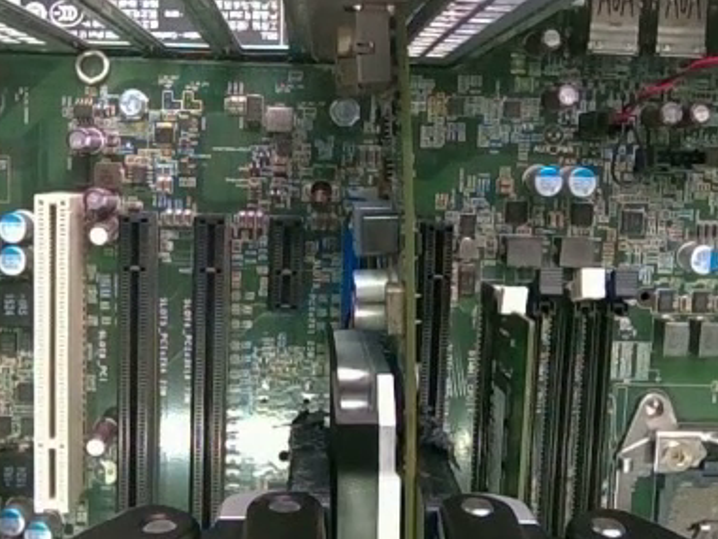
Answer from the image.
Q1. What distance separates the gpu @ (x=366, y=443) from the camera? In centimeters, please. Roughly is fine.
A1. It's 13 cm away.

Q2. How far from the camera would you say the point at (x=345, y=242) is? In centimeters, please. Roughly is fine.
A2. 21 cm, roughly.

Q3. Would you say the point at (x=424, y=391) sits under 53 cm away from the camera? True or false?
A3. true

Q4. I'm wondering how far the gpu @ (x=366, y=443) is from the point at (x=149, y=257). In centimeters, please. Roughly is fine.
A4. 10 cm or so.

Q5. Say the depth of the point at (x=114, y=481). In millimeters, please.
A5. 213 mm, roughly.

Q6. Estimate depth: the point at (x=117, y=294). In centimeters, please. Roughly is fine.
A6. Maybe 21 cm.

